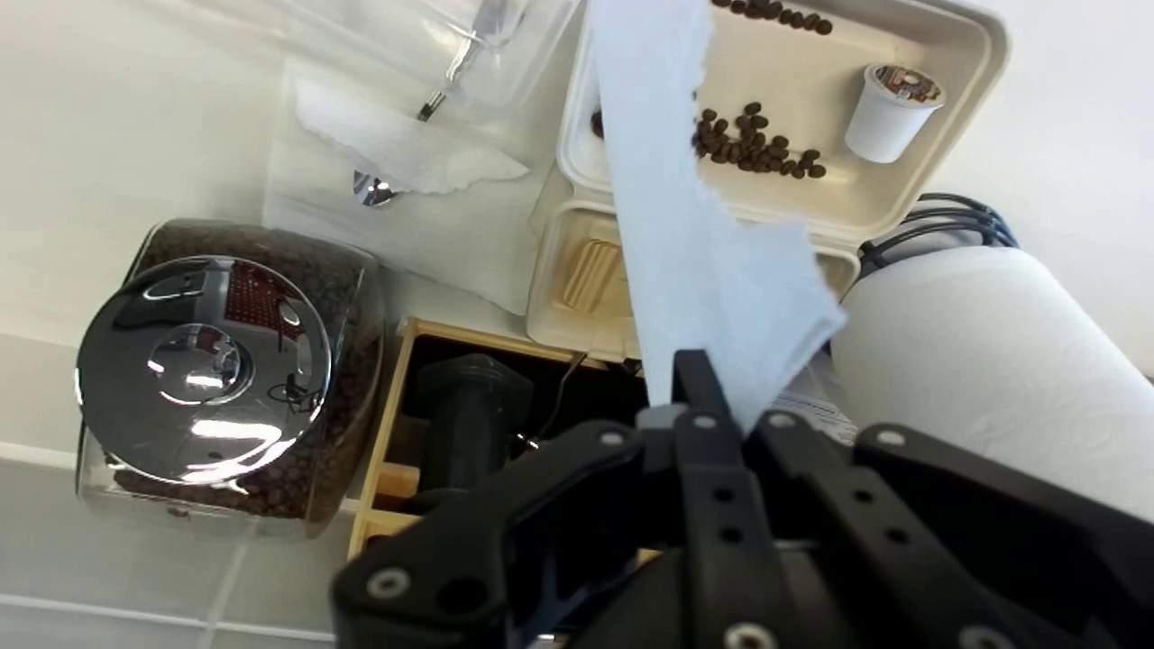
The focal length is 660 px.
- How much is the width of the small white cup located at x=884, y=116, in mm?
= 41
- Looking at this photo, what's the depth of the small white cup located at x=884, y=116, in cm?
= 40.4
